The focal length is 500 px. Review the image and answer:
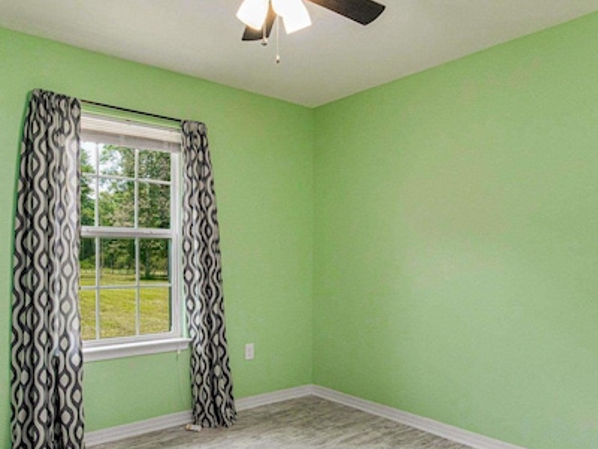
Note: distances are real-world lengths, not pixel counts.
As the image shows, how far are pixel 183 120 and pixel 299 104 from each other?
116 cm

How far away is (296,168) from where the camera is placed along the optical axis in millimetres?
4336

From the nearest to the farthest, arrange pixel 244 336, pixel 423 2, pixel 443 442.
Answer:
pixel 423 2, pixel 443 442, pixel 244 336

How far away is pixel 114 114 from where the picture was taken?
10.8ft

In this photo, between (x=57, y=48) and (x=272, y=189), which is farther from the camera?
(x=272, y=189)

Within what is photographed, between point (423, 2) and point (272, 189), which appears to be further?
point (272, 189)

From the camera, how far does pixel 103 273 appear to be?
3.26 meters

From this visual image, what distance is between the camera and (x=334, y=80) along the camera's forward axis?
3.76 m

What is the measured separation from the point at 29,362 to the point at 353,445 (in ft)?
6.62

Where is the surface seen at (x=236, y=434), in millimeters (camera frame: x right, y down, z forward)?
(-421, 1420, 3259)

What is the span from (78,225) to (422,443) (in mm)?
2560

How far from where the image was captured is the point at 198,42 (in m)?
3.11

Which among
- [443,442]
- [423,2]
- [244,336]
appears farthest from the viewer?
[244,336]

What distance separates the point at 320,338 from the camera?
427 centimetres

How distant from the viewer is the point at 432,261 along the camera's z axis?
11.4 ft

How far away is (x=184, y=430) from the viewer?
332 cm

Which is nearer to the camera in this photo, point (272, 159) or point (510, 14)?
point (510, 14)

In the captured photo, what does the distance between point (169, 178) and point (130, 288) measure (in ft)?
2.78

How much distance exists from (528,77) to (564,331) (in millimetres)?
1484

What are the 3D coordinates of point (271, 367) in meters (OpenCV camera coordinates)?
(-0.23, 1.18, 4.03)

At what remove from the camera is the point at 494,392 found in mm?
3046

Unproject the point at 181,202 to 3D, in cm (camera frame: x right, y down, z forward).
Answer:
(-86, -15, 364)

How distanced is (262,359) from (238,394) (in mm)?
337
